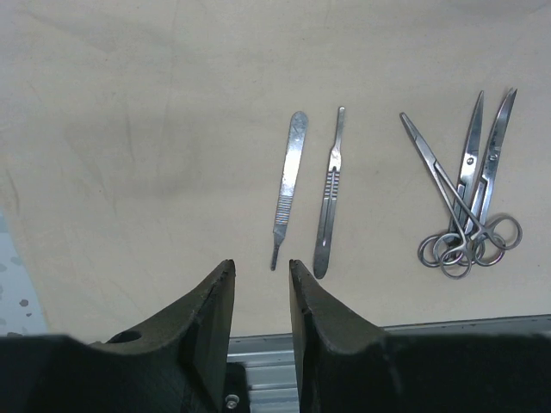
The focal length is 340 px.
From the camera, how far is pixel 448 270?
0.907 ft

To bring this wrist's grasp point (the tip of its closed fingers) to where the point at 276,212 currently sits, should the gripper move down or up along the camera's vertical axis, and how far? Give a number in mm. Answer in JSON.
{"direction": "up", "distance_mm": 22}

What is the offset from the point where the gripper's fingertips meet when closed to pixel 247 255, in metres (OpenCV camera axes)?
(-0.019, 0.012, 0.121)

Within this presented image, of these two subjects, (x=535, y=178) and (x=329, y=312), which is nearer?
(x=329, y=312)

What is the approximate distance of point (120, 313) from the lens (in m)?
0.287

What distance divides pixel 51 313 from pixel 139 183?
0.149 metres

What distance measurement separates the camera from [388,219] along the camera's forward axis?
0.260 metres

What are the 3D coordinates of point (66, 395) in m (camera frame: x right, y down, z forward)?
(-0.022, 0.019, 0.033)

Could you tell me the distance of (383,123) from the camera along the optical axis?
233 millimetres

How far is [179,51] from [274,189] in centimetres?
11.2

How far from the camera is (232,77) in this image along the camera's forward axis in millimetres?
221

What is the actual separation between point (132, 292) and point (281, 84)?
0.206 metres

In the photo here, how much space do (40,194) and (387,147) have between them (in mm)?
259

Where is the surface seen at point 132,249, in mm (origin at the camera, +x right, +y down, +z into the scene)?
(-118, 32, 265)

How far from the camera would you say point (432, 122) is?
233 millimetres

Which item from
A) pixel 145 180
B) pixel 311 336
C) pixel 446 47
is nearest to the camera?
pixel 311 336

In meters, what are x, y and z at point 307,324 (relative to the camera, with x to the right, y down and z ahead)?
(0.006, 0.027, 0.078)

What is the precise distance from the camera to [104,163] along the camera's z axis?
24.0 centimetres

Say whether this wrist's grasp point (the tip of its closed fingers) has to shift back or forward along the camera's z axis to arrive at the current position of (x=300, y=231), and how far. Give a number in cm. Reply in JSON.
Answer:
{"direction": "forward", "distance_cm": 11.4}

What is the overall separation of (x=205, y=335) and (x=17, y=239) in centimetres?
26.2

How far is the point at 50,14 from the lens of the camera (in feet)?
0.676

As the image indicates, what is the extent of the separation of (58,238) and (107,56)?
145mm

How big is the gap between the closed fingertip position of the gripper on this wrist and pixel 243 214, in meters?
0.112

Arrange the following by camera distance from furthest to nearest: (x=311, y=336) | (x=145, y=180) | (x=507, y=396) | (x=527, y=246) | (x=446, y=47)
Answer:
(x=527, y=246)
(x=145, y=180)
(x=446, y=47)
(x=311, y=336)
(x=507, y=396)

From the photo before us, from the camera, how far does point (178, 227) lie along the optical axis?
0.851 feet

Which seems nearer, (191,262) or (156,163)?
(156,163)

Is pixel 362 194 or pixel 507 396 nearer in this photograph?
pixel 507 396
